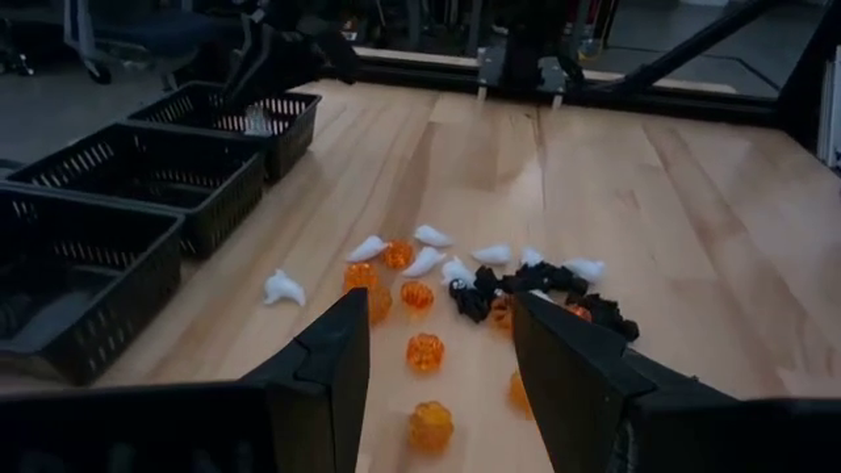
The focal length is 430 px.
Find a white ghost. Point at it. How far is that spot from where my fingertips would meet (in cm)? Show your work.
Where the fingertips would meet: at (463, 314), depth ≈ 11.0 cm
White ghost: at (430, 256), depth ≈ 31.4 cm
Ahead = object depth − fingertip depth = 31.4 − 11.0 = 20.4 cm
Right of the fingertips ≈ -0.5 cm
Down from the fingertips ≈ -0.7 cm
Straight-line distance = √(ahead² + right² + down²) = √(20.4² + (-0.5)² + (-0.7)²) = 20.4 cm
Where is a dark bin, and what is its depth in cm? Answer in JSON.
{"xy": [188, 109], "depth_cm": 44.8}
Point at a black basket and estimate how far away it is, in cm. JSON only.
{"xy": [88, 250], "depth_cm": 30.0}
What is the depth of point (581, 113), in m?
0.57
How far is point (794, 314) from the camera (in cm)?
29.4
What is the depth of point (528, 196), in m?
0.40
